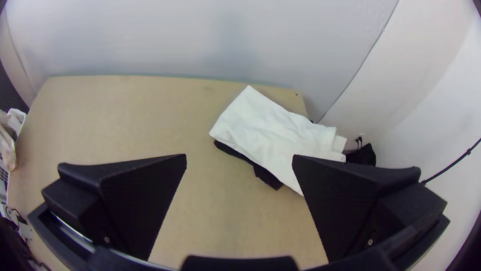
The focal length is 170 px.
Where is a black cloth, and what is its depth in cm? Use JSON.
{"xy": [264, 175], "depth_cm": 37.0}
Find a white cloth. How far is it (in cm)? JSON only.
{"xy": [266, 132], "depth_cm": 38.1}
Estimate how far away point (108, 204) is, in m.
0.04
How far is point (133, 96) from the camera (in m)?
0.46
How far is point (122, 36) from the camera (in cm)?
42.6
